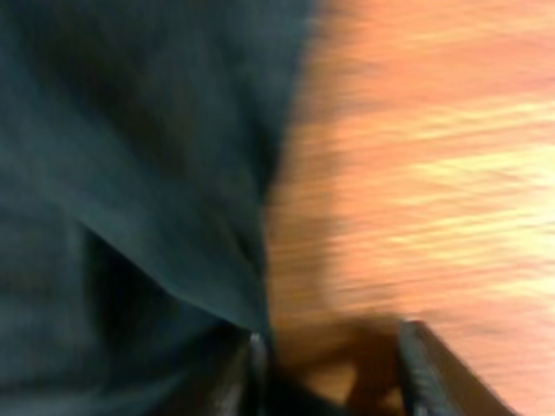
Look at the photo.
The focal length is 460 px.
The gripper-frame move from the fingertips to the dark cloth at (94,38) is 5.3 cm to the left, 5.6 cm up and 3.2 cm forward.
